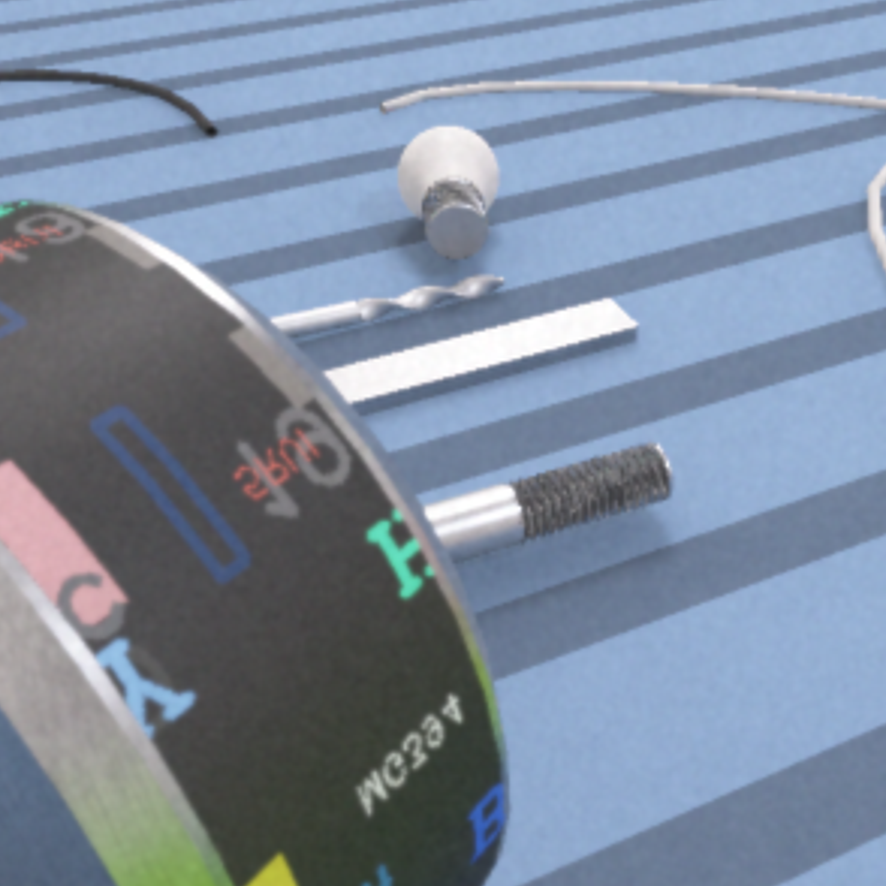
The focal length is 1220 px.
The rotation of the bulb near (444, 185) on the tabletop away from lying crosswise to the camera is 86 deg.
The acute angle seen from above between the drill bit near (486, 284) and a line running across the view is 19 deg.
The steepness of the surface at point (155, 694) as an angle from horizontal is 49 deg.
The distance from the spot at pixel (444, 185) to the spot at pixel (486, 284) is 2.5 centimetres.
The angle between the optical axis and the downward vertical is 53 deg.
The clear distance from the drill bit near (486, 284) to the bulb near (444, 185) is 0.6 centimetres.
